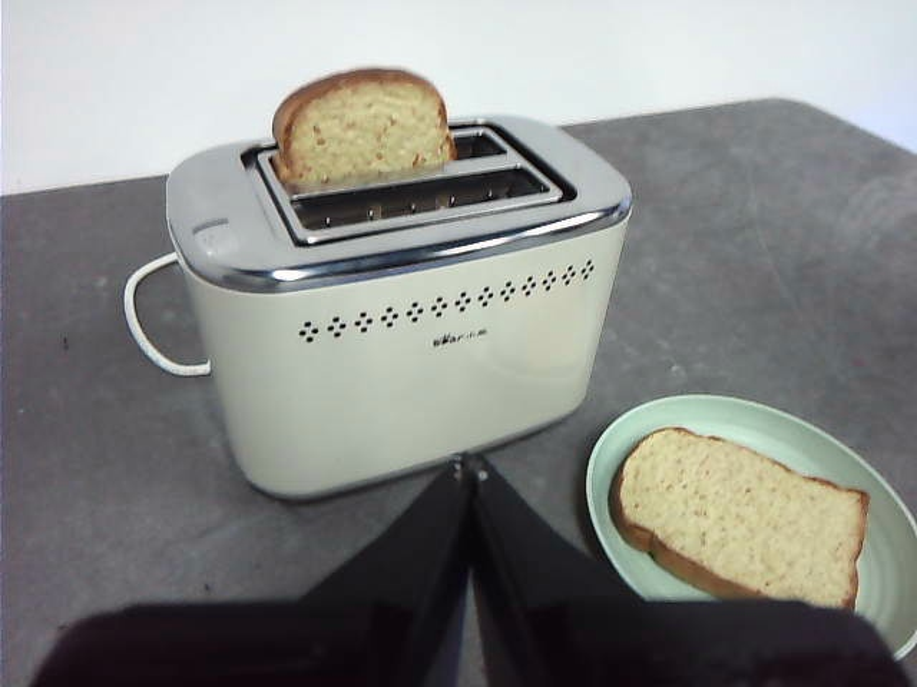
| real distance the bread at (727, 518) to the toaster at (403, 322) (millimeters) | 235 |
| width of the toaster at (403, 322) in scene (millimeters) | 179 |
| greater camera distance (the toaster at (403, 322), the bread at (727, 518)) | bread |
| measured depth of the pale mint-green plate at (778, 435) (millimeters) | 470 |
